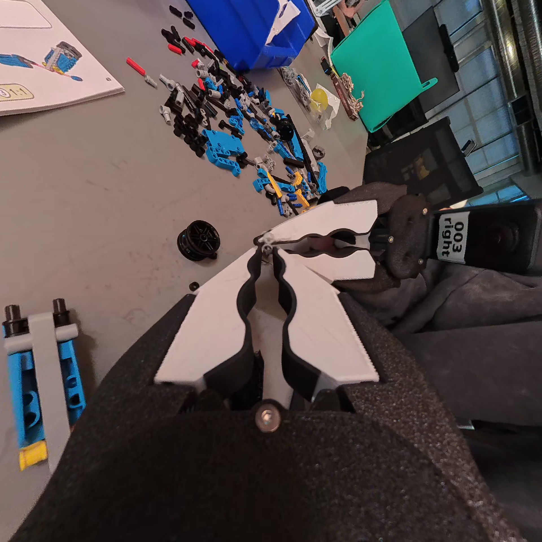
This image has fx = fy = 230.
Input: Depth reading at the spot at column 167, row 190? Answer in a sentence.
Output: I'd say 20.4 centimetres.
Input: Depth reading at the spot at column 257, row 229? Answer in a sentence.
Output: I'd say 27.9 centimetres.
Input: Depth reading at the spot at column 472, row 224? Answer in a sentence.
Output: I'd say 16.4 centimetres.
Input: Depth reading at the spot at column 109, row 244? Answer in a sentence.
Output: I'd say 15.7 centimetres.
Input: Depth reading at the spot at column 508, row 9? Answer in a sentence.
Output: I'd say 378.4 centimetres.
